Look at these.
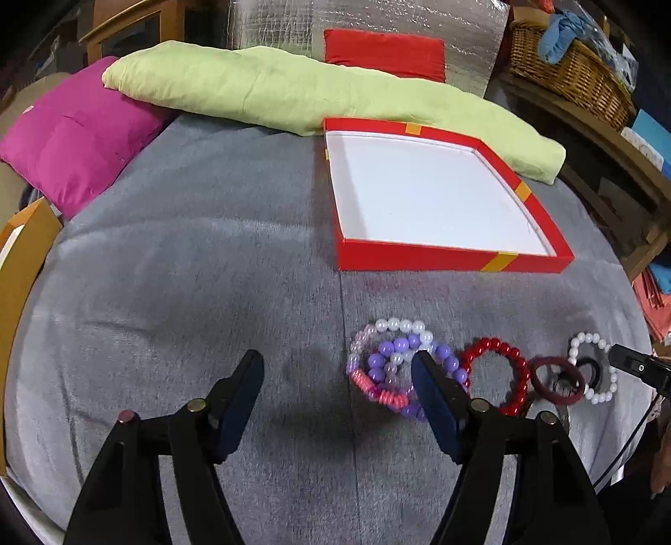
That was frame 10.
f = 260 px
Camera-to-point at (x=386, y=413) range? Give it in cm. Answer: 12.9
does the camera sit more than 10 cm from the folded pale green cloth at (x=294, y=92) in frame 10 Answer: Yes.
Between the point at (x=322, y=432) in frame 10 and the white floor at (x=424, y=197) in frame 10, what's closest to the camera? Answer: point at (x=322, y=432) in frame 10
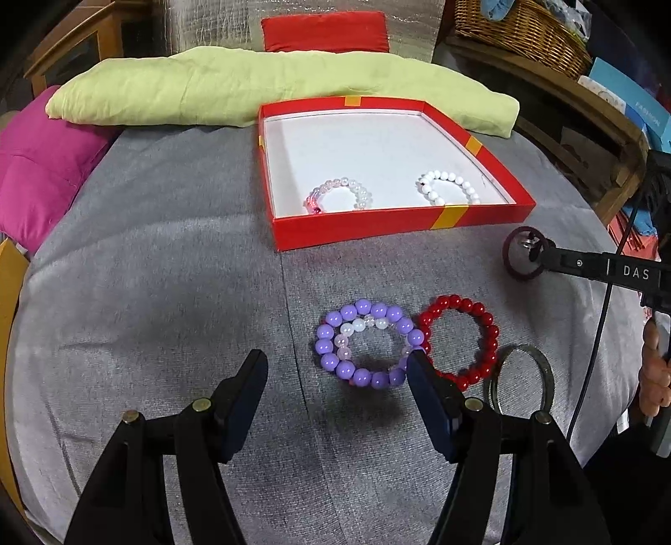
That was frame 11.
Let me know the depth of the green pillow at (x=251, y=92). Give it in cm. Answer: 26.6
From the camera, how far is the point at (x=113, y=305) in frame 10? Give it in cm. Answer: 14.5
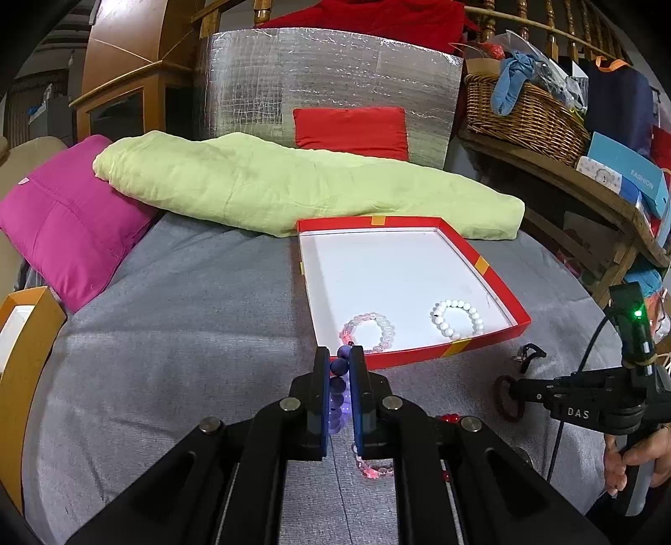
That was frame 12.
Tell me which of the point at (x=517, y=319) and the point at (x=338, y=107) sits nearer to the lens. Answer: point at (x=517, y=319)
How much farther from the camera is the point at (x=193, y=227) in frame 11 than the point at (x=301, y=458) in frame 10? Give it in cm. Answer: 7.8
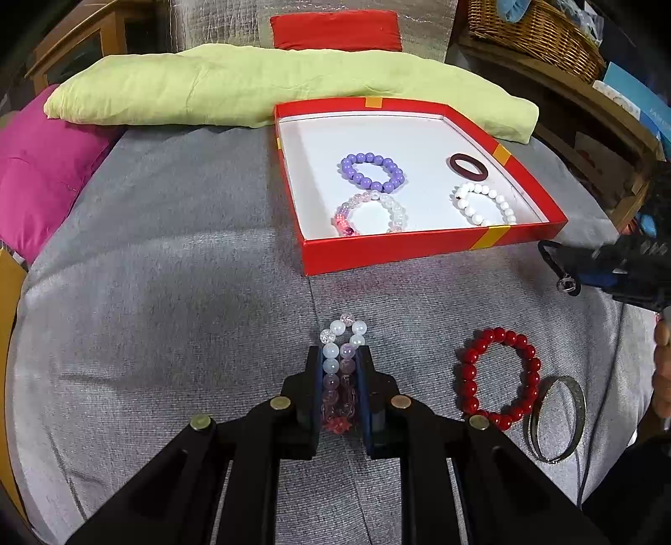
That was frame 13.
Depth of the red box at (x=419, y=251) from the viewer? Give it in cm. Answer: 16.2
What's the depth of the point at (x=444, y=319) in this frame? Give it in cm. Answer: 14.5
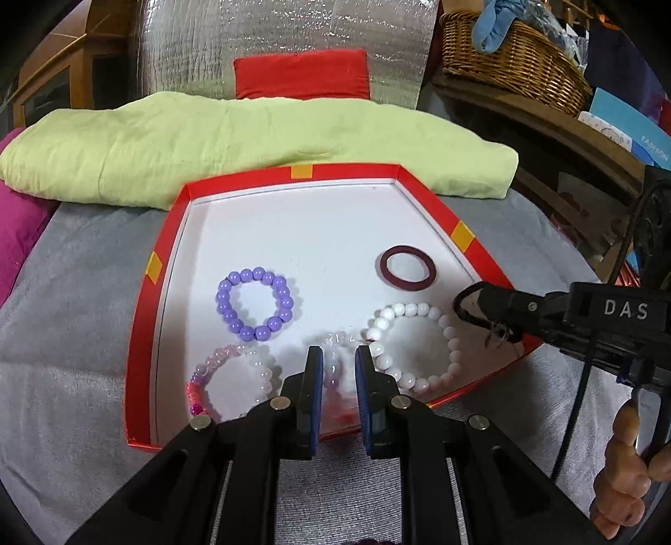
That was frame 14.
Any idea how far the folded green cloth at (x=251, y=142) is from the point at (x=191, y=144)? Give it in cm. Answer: 7.1
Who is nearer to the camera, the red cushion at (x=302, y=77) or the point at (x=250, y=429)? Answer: point at (x=250, y=429)
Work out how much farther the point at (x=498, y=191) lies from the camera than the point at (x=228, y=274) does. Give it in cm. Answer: 17.9
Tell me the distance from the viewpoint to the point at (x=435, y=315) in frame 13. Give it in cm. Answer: 14.6
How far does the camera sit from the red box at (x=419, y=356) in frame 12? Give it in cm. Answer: 23.1
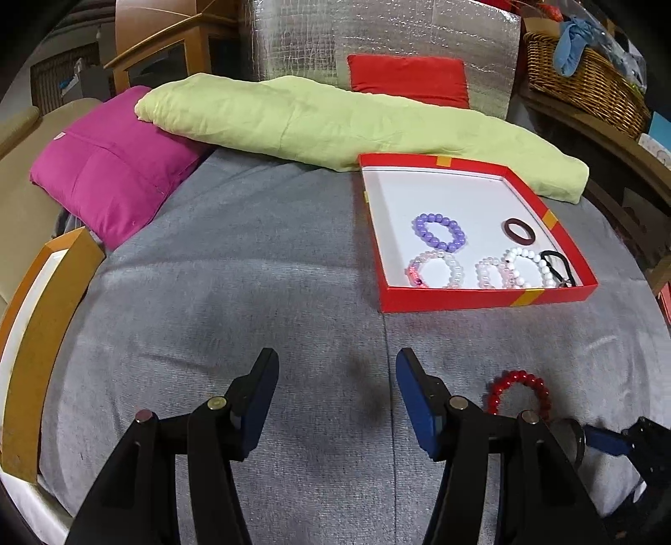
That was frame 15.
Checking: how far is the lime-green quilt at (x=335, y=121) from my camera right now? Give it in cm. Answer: 32.4
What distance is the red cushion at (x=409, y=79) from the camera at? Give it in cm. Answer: 61.3
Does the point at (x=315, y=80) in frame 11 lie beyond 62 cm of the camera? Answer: No.
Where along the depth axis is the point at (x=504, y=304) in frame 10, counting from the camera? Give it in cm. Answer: 18.0
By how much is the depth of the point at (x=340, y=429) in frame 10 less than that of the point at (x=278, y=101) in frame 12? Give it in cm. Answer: 62.5
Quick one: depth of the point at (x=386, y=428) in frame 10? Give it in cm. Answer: 12.5
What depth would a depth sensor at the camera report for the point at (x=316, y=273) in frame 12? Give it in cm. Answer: 33.7
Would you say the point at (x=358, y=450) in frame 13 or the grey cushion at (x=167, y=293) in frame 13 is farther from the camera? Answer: grey cushion at (x=167, y=293) in frame 13
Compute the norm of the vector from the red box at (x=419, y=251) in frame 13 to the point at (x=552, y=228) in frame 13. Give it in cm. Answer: 15.8
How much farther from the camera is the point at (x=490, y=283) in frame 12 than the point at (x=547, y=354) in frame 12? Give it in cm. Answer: 8.4
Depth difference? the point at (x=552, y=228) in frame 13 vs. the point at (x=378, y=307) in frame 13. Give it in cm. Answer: 2.9
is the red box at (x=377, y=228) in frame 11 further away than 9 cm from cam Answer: Yes.
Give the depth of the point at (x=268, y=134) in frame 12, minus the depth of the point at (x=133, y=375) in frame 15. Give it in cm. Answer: 67.1
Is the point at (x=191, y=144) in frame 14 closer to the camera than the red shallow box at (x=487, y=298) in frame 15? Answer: No.
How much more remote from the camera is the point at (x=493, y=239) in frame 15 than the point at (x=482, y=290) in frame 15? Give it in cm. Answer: 7.5
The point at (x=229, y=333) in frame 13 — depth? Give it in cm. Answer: 13.4
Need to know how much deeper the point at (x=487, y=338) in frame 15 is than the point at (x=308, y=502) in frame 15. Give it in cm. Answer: 6.8
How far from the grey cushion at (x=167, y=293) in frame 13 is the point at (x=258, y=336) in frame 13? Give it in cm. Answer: 7.4
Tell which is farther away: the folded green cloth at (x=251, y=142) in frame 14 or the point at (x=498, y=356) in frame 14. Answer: folded green cloth at (x=251, y=142) in frame 14
